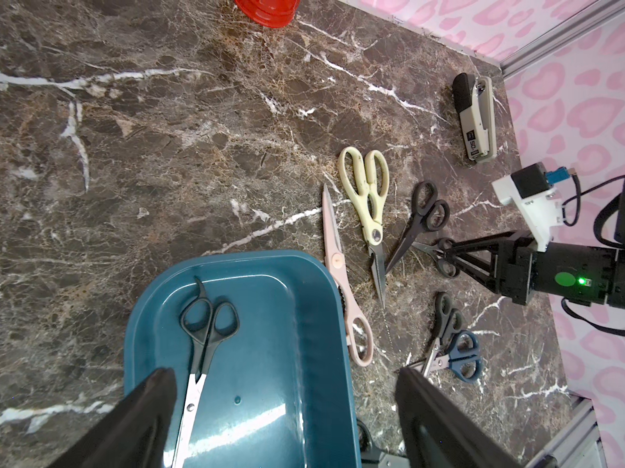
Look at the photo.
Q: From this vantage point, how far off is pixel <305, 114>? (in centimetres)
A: 32.7 centimetres
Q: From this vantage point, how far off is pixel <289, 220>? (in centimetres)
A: 29.3 centimetres
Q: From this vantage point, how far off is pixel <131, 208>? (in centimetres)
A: 21.1 centimetres
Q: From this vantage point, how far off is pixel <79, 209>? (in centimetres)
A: 19.1 centimetres
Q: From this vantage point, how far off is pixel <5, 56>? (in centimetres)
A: 17.8 centimetres
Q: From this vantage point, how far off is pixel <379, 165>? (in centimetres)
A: 38.4 centimetres
